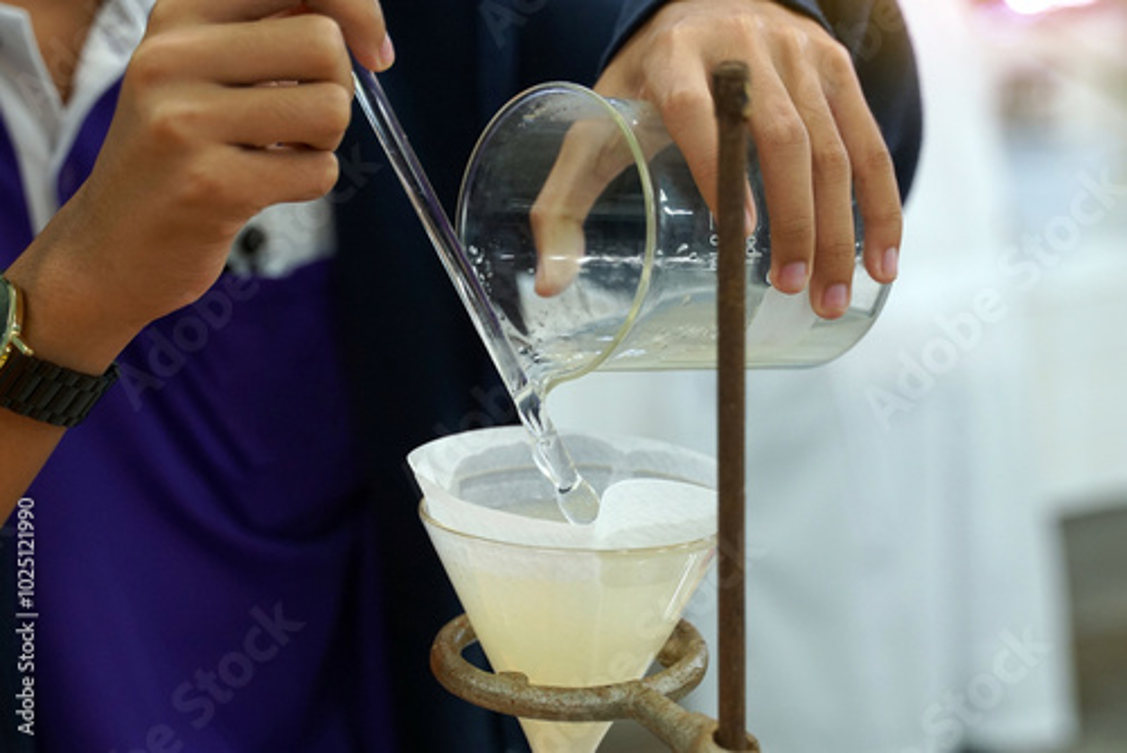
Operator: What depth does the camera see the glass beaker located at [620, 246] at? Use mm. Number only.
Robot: 653
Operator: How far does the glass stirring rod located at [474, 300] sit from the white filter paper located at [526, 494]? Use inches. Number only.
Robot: 2.4
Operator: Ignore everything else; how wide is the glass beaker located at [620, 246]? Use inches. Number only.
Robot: 3.5
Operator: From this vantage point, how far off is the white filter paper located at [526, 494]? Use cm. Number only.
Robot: 59.9
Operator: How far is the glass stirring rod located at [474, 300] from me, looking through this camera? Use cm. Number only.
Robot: 60.7
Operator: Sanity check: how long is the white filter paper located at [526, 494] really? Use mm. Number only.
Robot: 88
